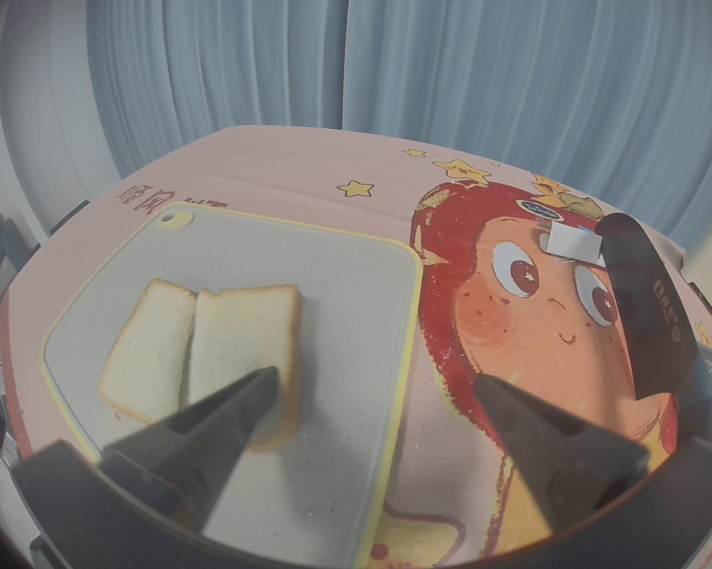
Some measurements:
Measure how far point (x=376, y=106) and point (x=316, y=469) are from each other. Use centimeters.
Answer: 97.9 centimetres
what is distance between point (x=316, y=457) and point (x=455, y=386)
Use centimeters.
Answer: 6.8 centimetres
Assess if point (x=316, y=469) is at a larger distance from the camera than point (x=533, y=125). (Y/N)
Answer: N
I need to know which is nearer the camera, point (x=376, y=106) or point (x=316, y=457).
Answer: point (x=316, y=457)
